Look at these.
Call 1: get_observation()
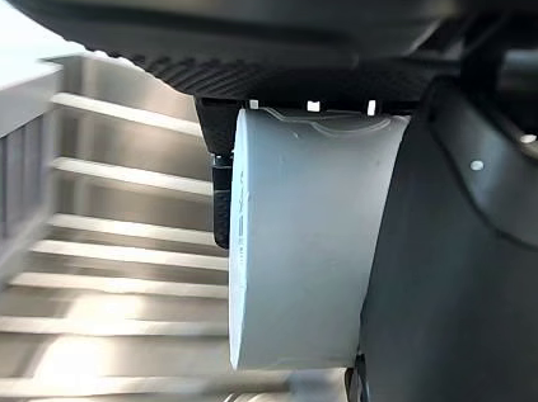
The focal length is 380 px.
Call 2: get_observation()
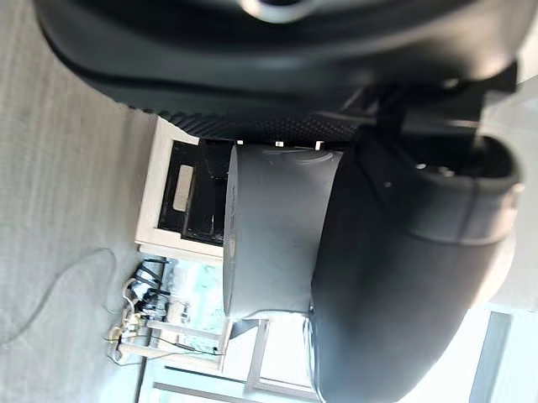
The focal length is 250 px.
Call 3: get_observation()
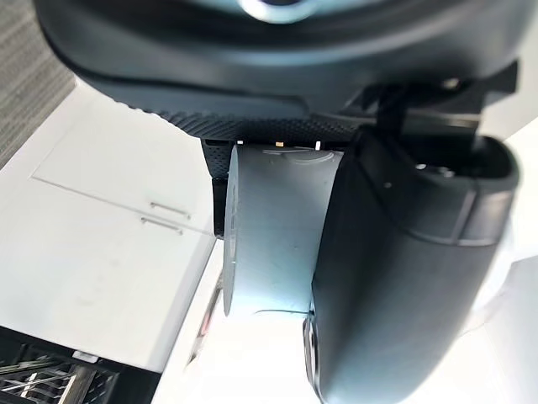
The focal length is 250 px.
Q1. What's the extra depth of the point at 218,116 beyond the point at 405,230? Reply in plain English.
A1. The point at 218,116 is farther by 31 mm.

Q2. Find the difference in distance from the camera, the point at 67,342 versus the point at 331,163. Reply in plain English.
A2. 570 mm.

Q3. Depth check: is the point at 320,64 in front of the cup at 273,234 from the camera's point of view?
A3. Yes.

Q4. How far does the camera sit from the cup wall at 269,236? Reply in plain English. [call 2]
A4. It's 71 mm away.

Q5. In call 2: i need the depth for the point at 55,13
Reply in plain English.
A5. The point at 55,13 sits about 39 mm away.

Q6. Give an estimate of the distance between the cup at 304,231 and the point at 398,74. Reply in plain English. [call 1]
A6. 32 mm or so.

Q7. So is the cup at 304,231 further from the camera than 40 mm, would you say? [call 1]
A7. Yes.

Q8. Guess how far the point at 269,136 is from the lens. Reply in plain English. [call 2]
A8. Looks like 78 mm.

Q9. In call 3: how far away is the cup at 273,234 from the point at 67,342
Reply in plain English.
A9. approx 869 mm

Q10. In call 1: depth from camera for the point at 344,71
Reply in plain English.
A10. It's roughly 65 mm from the lens.

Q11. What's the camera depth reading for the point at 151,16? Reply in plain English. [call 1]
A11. Estimated at 50 mm.

